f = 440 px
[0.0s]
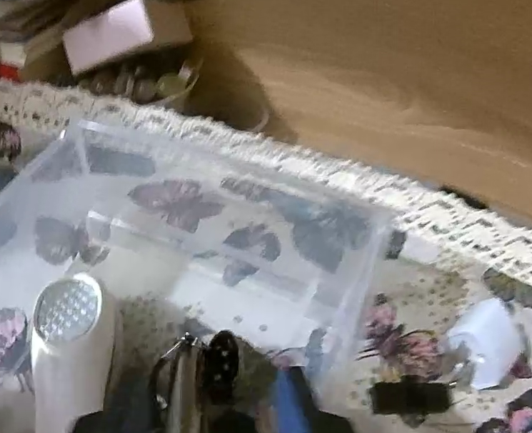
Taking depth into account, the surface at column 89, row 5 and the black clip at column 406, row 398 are 30.2 centimetres apart.
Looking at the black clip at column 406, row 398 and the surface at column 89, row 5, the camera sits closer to the black clip at column 406, row 398.
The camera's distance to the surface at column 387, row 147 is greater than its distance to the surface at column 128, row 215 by 8.6 centimetres.
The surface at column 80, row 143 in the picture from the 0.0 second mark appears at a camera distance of 21.1 centimetres.
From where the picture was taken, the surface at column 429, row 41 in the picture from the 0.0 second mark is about 28.3 centimetres away.
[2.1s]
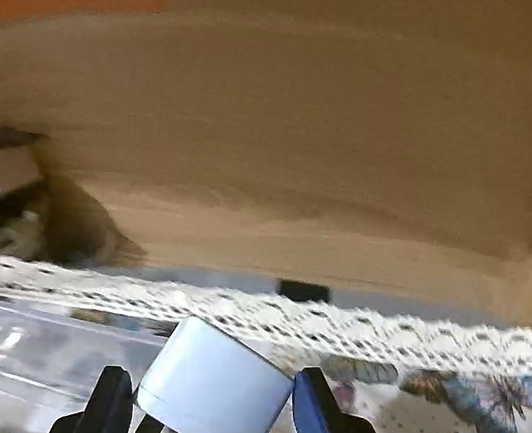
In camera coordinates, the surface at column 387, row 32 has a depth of 26.8 centimetres.
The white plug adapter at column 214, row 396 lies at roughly 10.5 centimetres from the camera.
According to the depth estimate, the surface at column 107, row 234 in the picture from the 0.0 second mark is 25.0 centimetres from the camera.
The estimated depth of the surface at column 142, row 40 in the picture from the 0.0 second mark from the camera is 26.9 centimetres.
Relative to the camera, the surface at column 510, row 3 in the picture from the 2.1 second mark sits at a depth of 23.9 centimetres.
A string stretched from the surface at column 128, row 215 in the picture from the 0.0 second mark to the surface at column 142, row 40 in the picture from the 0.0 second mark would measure 11.6 centimetres.
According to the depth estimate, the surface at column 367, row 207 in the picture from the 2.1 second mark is 34.0 centimetres from the camera.
